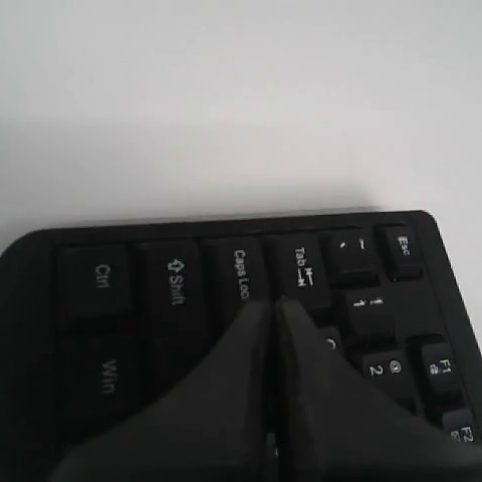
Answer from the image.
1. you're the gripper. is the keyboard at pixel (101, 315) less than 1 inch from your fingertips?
No.
